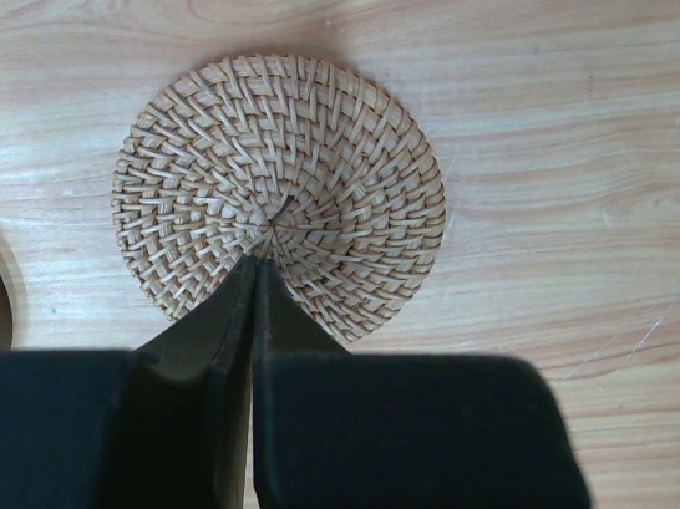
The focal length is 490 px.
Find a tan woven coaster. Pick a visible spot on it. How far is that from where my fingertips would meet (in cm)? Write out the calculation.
Where the fingertips would meet: pixel (256, 271), depth ≈ 14.9 cm
Tan woven coaster: pixel (285, 159), depth ≈ 13.7 cm
Forward = object depth − fingertip depth = 13.7 − 14.9 = -1.2 cm
Right of the fingertips ≈ 0.9 cm
Down from the fingertips ≈ -3.3 cm
Total distance = √(forward² + right² + down²) = √((-1.2)² + 0.9² + (-3.3)²) = 3.6 cm
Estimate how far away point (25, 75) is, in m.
0.141
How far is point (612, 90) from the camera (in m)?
0.130
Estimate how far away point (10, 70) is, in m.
0.140
